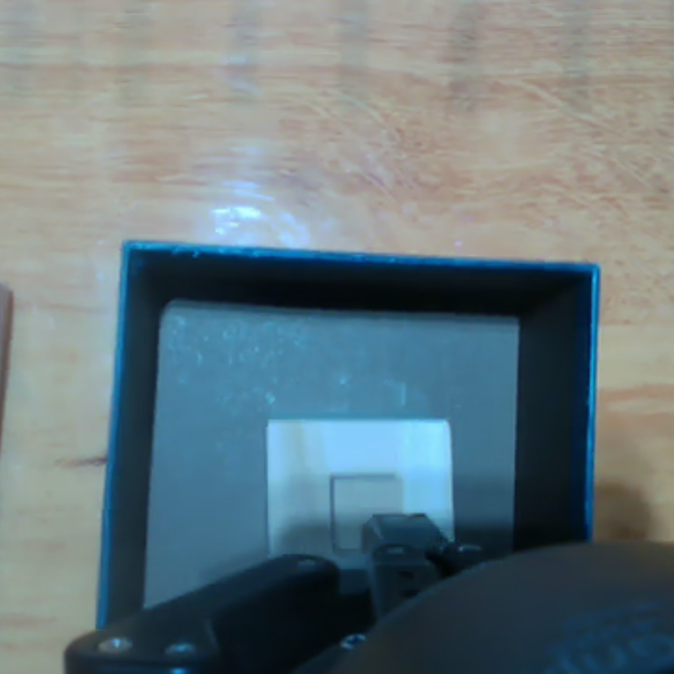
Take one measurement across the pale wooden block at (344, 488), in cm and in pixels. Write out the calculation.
Real span: about 5.6 cm
Endpoints: (268, 488), (450, 488)
Span in the image = 450 - 268 = 182 px
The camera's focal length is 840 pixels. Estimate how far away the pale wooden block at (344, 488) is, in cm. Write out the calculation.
Distance = focal length * real span / span in the image = 840 * 5.6 / 182 = 25.8 cm
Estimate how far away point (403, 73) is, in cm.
34.7
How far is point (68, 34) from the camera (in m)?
0.349
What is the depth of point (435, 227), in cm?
34.0
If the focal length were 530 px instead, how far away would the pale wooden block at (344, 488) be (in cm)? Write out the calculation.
Distance = focal length * real span / span in the image = 530 * 5.6 / 182 = 16.3 cm
